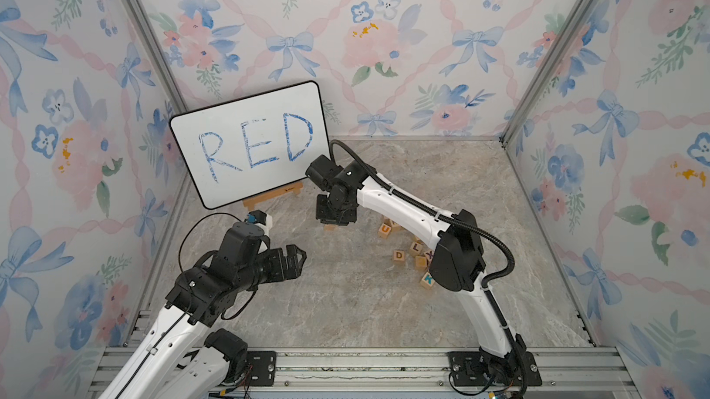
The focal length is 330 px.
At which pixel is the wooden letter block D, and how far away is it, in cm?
(398, 254), 91.5 cm
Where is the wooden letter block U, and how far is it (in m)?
(384, 231), 0.964 m
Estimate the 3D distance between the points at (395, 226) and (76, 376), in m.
0.835
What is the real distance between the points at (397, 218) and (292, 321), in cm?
43.2
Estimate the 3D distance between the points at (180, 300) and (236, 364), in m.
0.260
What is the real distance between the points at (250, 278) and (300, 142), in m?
0.491
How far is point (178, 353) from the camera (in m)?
0.467
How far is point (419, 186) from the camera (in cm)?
110.4
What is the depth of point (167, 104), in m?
1.086
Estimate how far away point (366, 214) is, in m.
1.034
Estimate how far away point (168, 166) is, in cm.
109.4
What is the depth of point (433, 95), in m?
1.131
